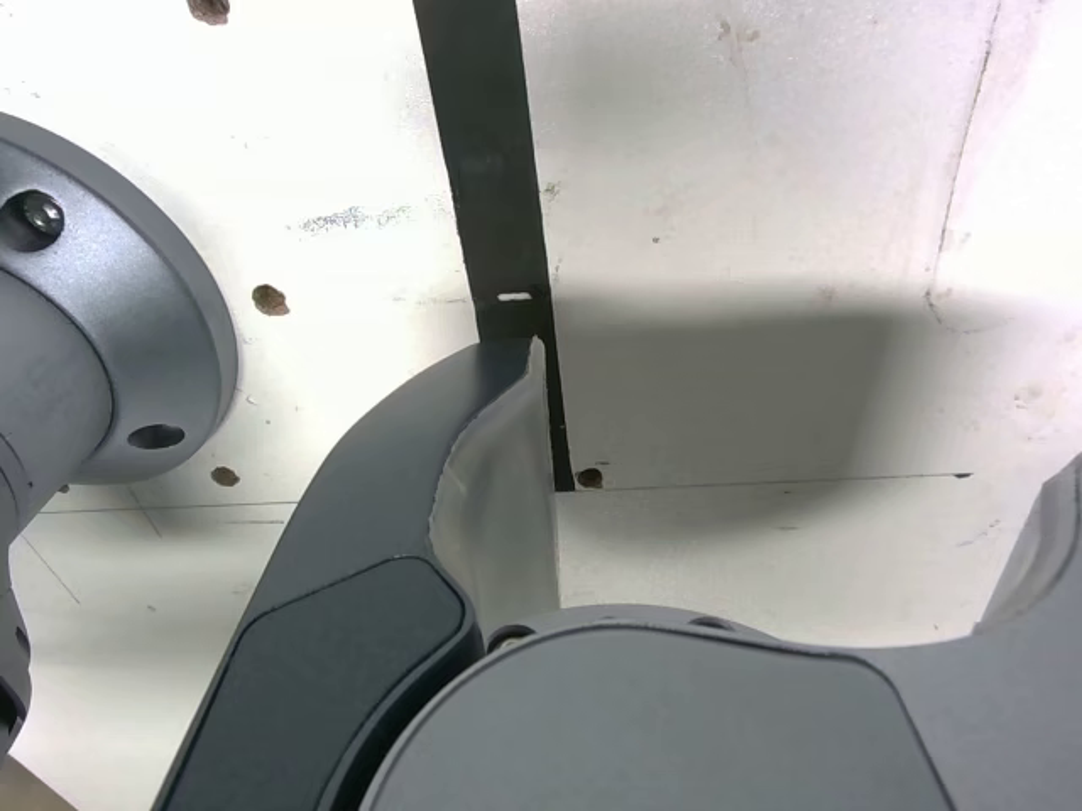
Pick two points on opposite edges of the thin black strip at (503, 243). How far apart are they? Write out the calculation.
Actual size ~ 2.0 cm
Endpoints: (462, 251), (543, 236)
Size in pixels = sqrt((543 - 462)**2 + (251 - 236)**2) = 82 px
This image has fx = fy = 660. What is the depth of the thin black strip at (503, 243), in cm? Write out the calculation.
Depth = focal length * actual size / size in pixels = 660 * 2.0 / 82 = 16.1 cm
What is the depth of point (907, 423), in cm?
18.5
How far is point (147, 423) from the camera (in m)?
0.170
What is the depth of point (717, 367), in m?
0.176
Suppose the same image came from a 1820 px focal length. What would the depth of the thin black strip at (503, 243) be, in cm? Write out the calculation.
Depth = focal length * actual size / size in pixels = 1820 * 2.0 / 82 = 44.4 cm
